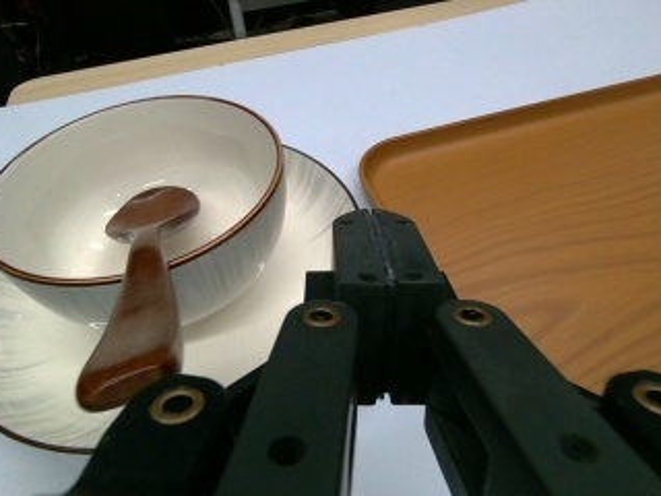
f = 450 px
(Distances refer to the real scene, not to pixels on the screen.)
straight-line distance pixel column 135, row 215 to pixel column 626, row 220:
25.2 centimetres.
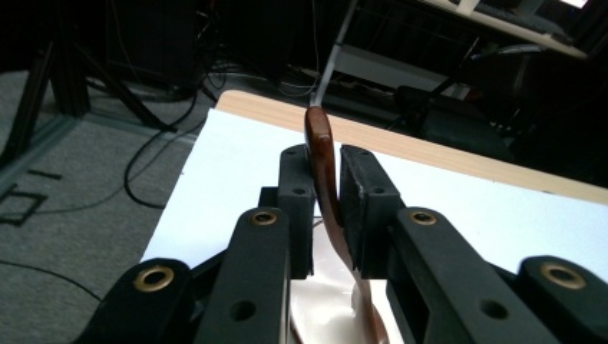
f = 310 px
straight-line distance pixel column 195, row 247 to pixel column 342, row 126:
30.6 centimetres.
